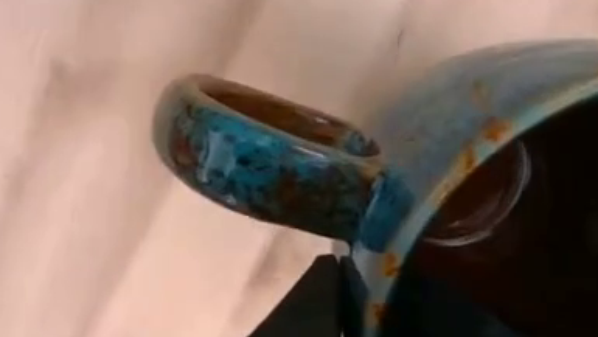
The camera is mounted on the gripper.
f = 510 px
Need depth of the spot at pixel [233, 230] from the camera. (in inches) 7.3 in.
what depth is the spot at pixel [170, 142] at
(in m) 0.089 m.
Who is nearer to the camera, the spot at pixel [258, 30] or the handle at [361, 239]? The handle at [361, 239].
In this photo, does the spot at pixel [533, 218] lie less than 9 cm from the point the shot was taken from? No.
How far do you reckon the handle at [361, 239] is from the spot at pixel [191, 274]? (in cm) 11.7 cm.
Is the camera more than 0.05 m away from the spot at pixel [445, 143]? Yes.
